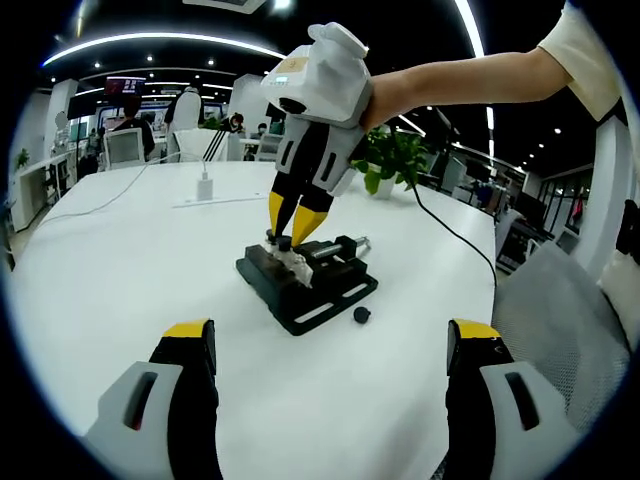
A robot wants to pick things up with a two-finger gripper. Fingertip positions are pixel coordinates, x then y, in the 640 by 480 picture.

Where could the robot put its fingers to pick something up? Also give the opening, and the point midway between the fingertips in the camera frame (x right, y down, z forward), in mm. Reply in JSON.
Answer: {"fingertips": [[334, 306], [386, 327]], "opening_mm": 65, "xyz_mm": [36, 95, 223]}

